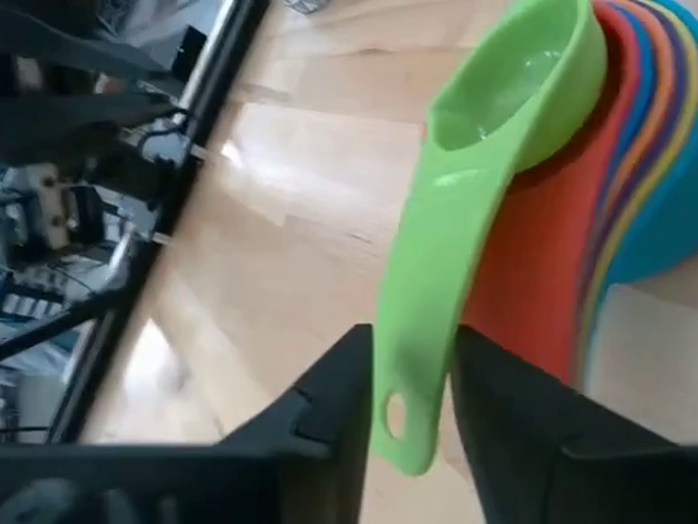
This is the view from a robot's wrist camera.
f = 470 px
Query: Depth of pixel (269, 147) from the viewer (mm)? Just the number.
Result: 421
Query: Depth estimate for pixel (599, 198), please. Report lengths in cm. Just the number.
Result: 10.5
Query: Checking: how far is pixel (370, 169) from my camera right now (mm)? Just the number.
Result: 296
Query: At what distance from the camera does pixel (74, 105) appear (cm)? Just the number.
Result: 22.4
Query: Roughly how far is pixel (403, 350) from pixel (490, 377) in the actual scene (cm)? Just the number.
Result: 3.5
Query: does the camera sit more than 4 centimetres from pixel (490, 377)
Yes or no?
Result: Yes.
